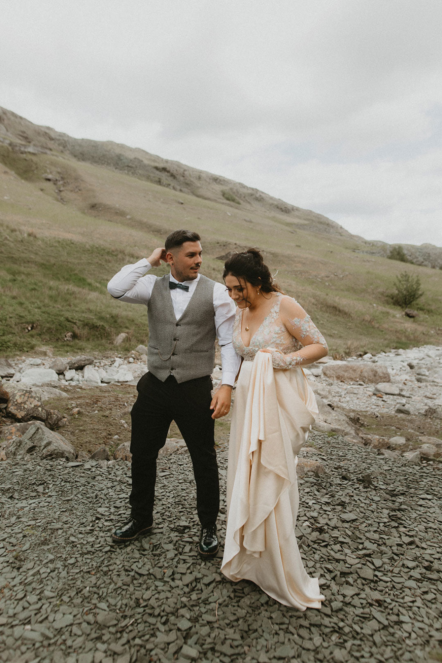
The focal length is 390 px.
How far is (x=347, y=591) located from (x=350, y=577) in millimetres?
203

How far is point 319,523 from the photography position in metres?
4.42

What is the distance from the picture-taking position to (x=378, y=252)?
197ft

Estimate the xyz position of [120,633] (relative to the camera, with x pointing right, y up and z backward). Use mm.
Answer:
(-752, -2260, -2934)

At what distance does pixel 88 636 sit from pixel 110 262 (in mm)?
23428

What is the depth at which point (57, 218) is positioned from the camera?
120 feet

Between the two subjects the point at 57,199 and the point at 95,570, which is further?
the point at 57,199

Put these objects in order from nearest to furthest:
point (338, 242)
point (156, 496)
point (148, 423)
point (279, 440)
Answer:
point (279, 440) < point (148, 423) < point (156, 496) < point (338, 242)

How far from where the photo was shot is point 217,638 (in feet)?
9.56

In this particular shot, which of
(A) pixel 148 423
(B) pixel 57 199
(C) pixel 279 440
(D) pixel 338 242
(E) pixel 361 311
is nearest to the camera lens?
(C) pixel 279 440

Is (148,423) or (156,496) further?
(156,496)

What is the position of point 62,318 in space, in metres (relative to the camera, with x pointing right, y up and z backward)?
(-5.98, 0.49, -14.73)

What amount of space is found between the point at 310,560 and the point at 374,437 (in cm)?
485

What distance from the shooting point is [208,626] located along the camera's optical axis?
9.89 feet

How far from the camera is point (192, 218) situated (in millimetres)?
50781

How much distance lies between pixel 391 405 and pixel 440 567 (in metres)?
8.08

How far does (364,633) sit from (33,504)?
369 cm

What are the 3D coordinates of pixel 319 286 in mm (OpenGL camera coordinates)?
(7916, 3636, -31656)

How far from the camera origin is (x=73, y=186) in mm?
55375

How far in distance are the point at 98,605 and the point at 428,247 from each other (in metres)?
74.7

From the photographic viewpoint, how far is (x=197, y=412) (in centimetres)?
368

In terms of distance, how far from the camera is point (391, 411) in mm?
10719

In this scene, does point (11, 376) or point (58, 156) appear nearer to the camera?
point (11, 376)
